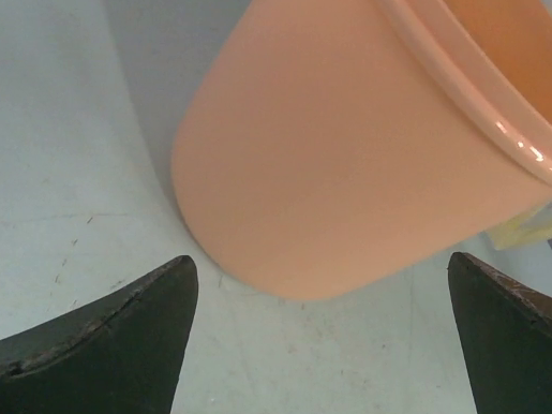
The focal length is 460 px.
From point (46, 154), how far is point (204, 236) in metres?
0.117

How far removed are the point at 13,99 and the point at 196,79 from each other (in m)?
0.158

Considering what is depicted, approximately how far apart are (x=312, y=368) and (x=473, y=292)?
0.873 feet

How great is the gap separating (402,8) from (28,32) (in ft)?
0.974

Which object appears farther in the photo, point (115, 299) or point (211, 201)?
point (211, 201)

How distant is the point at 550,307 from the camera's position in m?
0.091

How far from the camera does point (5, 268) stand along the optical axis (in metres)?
0.278

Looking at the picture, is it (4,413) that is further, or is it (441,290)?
(441,290)

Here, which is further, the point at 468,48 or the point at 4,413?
the point at 468,48

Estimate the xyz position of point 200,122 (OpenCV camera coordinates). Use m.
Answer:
(-0.048, -0.055, 0.311)

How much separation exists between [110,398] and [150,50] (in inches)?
15.07

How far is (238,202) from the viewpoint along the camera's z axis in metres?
0.297

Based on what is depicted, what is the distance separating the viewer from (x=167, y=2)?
1.533ft

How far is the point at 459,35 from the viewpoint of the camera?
0.583 feet

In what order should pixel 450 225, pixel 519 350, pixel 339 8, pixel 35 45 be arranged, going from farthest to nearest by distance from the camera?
pixel 35 45 → pixel 450 225 → pixel 339 8 → pixel 519 350

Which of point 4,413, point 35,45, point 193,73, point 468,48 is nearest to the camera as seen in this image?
point 4,413

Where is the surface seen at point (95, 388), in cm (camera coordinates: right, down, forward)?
(-3.3, 3.4, 8.8)

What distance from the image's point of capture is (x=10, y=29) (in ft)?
1.160

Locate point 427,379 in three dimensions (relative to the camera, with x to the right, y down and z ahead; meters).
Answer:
(0.145, 0.165, 0.427)

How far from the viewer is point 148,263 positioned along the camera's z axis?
32.8cm

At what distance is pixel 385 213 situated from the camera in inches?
9.72

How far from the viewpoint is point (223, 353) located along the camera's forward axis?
327mm

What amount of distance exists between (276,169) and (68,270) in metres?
0.144
